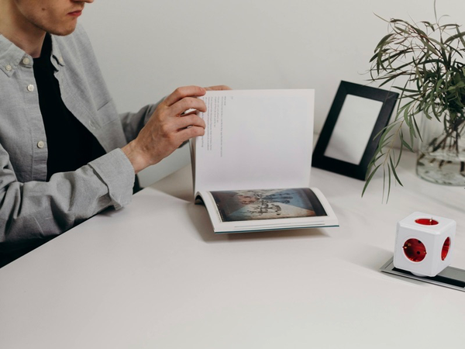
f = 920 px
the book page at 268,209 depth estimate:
1.51 metres
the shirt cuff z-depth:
1.54 metres
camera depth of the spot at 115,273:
1.37 metres
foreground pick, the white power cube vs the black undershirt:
the white power cube
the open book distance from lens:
1.61 metres
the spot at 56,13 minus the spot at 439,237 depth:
0.28 metres
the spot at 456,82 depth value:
1.50 metres
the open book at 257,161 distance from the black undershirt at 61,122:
0.41 metres
